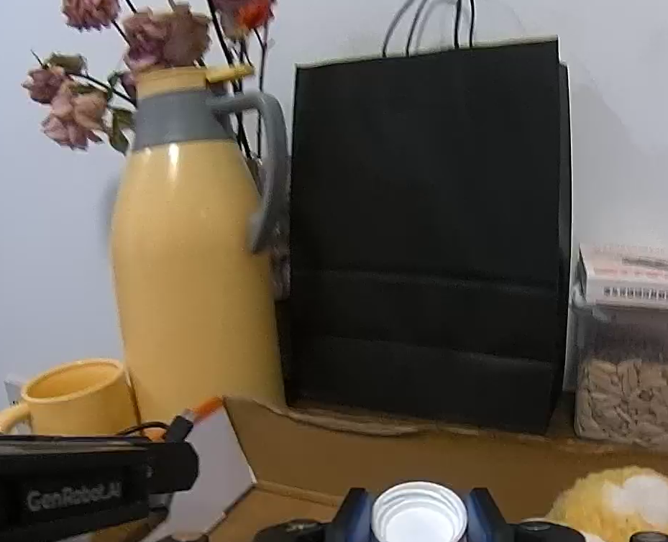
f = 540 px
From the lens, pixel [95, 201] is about 83.6 centimetres away.
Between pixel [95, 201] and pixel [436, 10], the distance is 61.0 centimetres.
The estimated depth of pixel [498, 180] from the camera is 40.8 centimetres.
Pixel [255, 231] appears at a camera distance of 40.6 centimetres.
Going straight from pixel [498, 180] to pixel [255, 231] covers 19.3 centimetres.
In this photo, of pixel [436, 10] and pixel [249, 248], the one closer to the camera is pixel [249, 248].
